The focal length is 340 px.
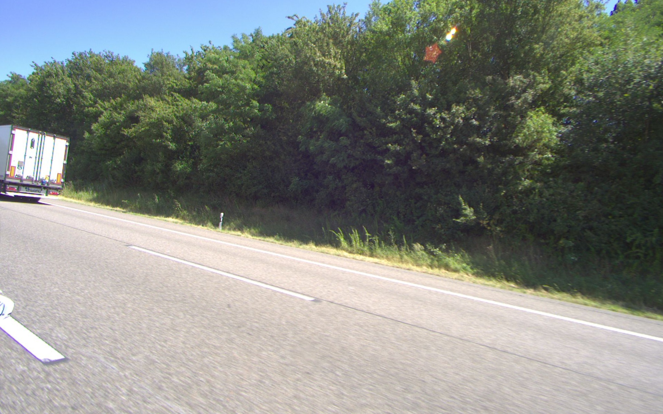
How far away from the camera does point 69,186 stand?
18065 millimetres

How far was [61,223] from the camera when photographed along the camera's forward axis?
1256 cm

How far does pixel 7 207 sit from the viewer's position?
1559 centimetres

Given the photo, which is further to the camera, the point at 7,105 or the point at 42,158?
the point at 7,105

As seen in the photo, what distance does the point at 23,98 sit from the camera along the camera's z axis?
47.8m

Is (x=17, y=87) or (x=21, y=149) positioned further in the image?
(x=17, y=87)

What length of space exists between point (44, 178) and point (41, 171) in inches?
13.8

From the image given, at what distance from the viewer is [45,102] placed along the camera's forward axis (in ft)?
129

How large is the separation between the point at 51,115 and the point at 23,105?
1295cm

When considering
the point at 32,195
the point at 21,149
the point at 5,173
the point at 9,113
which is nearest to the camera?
the point at 5,173

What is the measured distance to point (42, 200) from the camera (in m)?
20.7

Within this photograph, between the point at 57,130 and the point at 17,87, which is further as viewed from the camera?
the point at 17,87

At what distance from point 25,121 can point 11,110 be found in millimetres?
11488

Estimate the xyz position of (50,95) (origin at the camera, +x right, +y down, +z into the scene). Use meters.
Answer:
(-31.70, -13.11, 38.21)

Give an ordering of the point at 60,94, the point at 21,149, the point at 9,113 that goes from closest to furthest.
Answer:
the point at 21,149, the point at 60,94, the point at 9,113

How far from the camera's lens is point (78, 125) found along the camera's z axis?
40.6 meters

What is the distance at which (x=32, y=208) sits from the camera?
16.9 meters

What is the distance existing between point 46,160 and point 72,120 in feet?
110

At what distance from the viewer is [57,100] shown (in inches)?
1498

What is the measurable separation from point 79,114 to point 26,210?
32.0 m

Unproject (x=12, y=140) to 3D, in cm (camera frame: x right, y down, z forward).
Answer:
(-1670, -378, 1777)

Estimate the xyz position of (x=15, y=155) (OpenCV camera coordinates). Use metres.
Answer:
(-16.34, -3.00, 17.52)

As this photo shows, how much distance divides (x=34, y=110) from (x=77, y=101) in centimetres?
699
